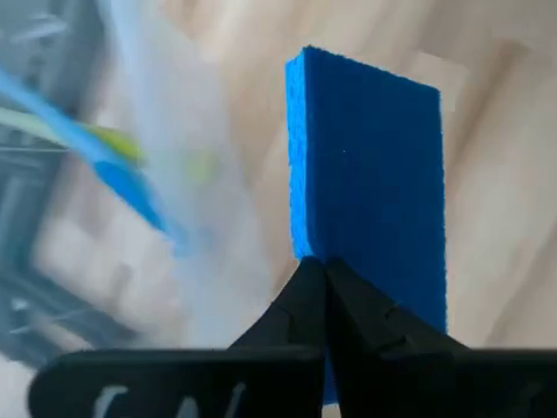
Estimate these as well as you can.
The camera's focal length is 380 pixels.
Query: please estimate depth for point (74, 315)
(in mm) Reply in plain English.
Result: It's about 354 millimetres away.
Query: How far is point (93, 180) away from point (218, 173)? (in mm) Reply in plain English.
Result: Straight line: 125 millimetres.
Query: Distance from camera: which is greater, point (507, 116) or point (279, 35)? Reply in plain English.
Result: I think point (279, 35).
